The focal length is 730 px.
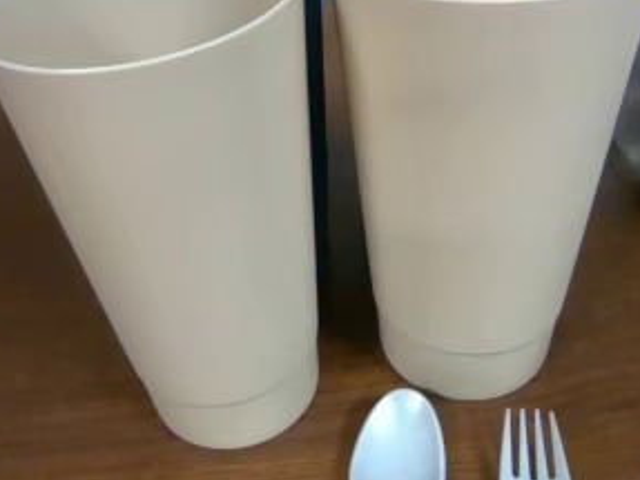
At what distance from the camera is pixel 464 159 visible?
0.20 meters

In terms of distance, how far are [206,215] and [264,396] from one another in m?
0.09

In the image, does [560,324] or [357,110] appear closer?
[357,110]

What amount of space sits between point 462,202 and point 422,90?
3.9 centimetres

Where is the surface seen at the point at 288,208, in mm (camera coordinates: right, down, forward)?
(-9, -9, 215)

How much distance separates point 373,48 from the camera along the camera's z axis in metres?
0.20

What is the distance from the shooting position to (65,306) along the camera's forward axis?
0.35m

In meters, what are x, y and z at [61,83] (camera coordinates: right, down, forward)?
(-0.059, -0.036, 0.164)

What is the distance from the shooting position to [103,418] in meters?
0.29

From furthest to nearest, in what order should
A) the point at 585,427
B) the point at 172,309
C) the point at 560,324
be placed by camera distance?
1. the point at 560,324
2. the point at 585,427
3. the point at 172,309

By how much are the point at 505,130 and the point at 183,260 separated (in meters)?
0.10

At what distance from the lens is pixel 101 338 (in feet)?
1.08

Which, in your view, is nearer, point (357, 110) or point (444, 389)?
point (357, 110)

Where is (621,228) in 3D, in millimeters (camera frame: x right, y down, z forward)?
(145, -5, 353)

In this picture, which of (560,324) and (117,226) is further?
(560,324)

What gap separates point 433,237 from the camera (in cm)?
23.0

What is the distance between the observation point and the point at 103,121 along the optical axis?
17.0 cm

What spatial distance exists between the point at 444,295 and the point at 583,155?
2.58 inches

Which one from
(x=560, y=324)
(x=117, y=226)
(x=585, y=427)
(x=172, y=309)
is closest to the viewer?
(x=117, y=226)

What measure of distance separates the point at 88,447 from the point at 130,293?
10.0cm

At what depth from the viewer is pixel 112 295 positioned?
8.79 inches

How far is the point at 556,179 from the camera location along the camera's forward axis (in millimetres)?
212

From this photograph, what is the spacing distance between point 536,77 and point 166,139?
0.09m
